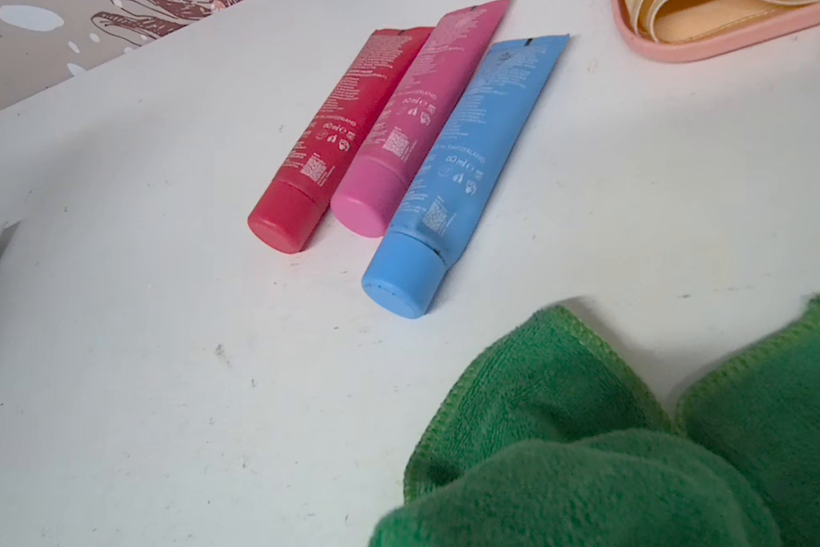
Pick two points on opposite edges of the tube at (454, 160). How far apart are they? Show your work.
Real size ≈ 3.0 cm
Opposite edges: (431, 149), (495, 182)
Size in the image = √((495 - 431)² + (182 - 149)²) = 72 px
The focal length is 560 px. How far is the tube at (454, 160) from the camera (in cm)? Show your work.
Distance = focal length · real size / size in the image = 560 · 3.0 / 72 = 23.3 cm
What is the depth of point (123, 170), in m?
0.39
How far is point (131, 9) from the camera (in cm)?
52.5
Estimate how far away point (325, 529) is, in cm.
19.7
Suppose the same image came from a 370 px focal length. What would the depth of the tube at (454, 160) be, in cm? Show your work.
Distance = focal length · real size / size in the image = 370 · 3.0 / 72 = 15.4 cm
